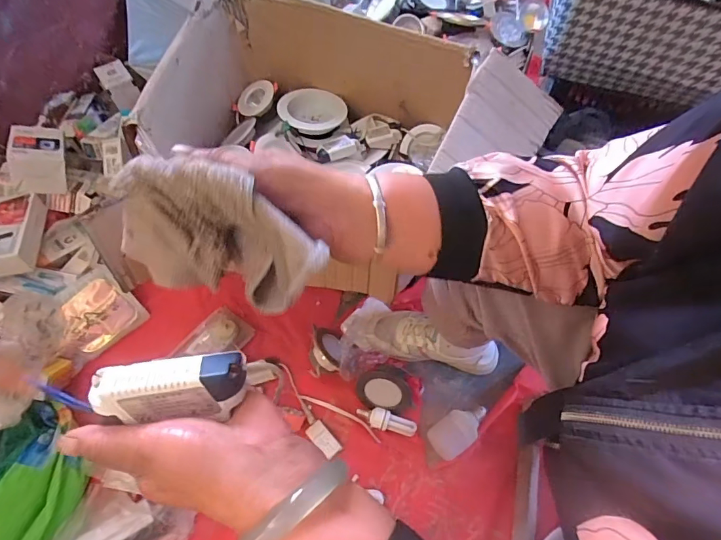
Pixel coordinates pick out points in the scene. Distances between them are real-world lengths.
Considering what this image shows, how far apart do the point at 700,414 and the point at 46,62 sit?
1441 mm

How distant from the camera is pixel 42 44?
1079 millimetres

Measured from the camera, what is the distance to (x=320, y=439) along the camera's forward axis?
28.99 inches

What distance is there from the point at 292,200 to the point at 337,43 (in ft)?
1.943

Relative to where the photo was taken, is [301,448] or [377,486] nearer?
[301,448]

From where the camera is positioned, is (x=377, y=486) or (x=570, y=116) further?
(x=570, y=116)

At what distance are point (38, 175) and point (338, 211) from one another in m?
0.885

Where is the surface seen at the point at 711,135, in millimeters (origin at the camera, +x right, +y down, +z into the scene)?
(182, -69, 222)

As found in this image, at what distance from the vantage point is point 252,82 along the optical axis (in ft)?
3.052

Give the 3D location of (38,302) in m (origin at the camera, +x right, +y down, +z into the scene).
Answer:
(-0.606, 0.061, 0.806)

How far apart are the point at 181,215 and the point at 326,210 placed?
0.335 ft

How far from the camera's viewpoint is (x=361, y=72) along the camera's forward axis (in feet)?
2.611

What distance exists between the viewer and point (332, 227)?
0.287 m

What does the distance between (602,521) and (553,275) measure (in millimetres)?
161

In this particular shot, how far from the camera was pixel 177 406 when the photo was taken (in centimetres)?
25.2

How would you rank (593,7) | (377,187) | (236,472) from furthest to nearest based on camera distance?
1. (593,7)
2. (377,187)
3. (236,472)

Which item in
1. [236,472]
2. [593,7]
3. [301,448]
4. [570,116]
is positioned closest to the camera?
[236,472]

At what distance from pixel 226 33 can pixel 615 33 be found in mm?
672

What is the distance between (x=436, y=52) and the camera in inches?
27.59

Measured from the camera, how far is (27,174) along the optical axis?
865mm

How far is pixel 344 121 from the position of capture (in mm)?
880

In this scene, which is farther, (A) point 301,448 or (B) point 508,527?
(B) point 508,527

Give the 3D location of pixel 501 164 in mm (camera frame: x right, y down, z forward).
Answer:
(104, -77, 315)
